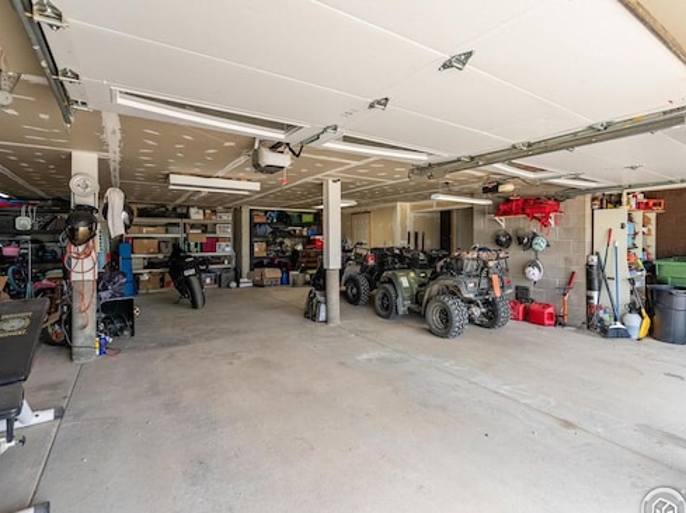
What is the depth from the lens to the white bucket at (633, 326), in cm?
487.5
